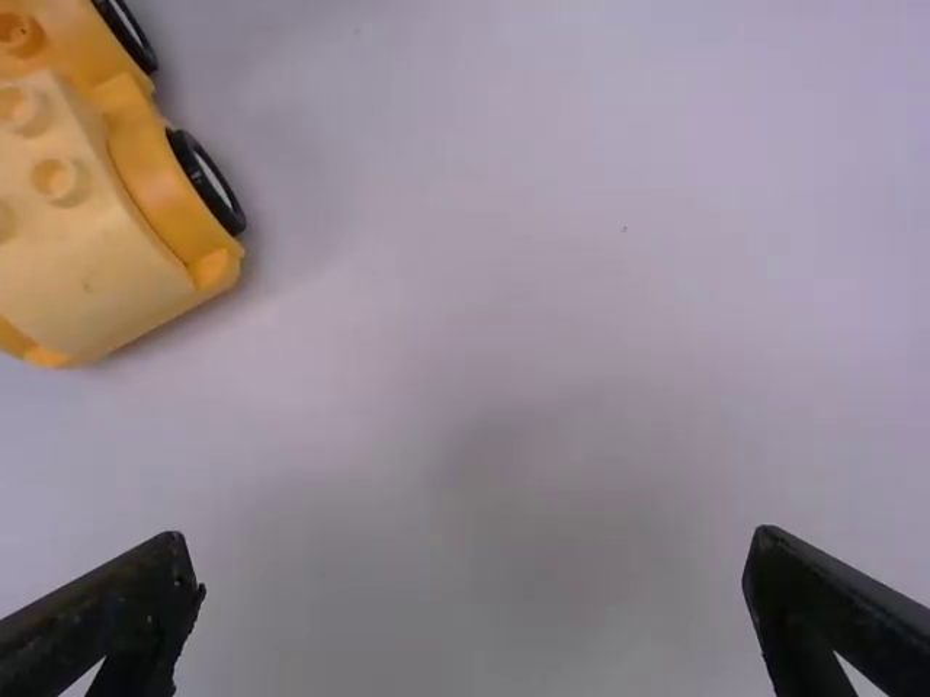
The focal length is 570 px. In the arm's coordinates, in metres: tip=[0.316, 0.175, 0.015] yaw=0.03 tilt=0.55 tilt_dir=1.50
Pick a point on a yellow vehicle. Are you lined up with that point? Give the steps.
Yellow vehicle: pixel (121, 217)
Where the gripper would land: (458, 510)
Offset right in the image ≈ -0.068 m
Offset up in the image ≈ 0.064 m
Image right, in the arm's axes = (cos(yaw), sin(yaw)) = (cos(0.03), sin(0.03)) = (1.000, 0.030)
Image up, in the arm's axes = (-sin(yaw), cos(yaw)) = (-0.030, 1.000)
Move = offset right * image right + offset up * image up = -0.068 * (1.000, 0.030) + 0.064 * (-0.030, 1.000) = (-0.070, 0.062) m
Goal = tip + move = (0.316, 0.175) + (-0.070, 0.062) = (0.246, 0.237) m
Distance to move = sqrt((-0.070)^2 + 0.062^2) = 0.094 m
Lined up (within 0.02 m)? 0.094 >= 0.02, so no
